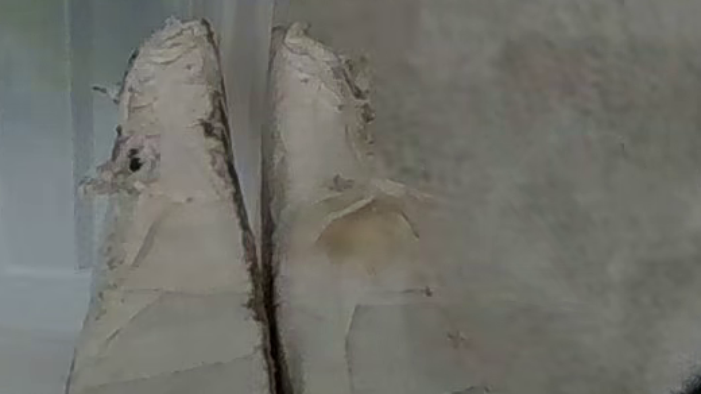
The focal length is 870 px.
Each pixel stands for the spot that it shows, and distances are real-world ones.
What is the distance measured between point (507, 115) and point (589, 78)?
0.075 ft

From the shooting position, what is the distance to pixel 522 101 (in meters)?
0.245

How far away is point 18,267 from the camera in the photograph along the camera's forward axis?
228 mm

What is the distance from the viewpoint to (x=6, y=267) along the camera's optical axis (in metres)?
0.227

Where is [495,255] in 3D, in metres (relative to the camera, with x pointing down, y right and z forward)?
(0.016, 0.039, 0.262)

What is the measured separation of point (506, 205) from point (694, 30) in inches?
2.59

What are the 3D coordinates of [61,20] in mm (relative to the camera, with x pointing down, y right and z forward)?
(-41, -68, 197)

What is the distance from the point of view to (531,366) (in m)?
0.279

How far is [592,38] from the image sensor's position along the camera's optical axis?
24.1 centimetres

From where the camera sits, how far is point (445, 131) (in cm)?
24.4

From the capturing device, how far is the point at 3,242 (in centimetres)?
22.4

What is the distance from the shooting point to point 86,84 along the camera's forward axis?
205 mm

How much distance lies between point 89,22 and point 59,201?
0.050 metres

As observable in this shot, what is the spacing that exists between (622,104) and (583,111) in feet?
0.034

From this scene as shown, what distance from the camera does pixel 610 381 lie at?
11.23 inches

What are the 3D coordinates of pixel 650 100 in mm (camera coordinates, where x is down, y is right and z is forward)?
(-26, 77, 251)
